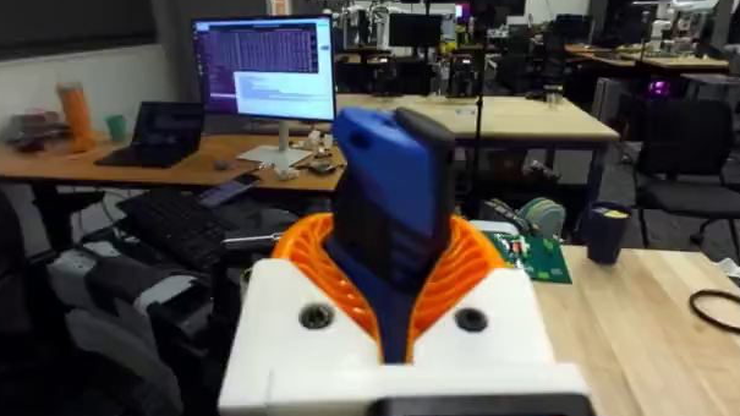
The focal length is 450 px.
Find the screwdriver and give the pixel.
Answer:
[389, 217]

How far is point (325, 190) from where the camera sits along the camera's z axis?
1318mm

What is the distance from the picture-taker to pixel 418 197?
0.119m

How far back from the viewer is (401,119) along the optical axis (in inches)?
4.88

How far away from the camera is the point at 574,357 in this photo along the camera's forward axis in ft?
1.980

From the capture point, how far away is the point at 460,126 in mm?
1992
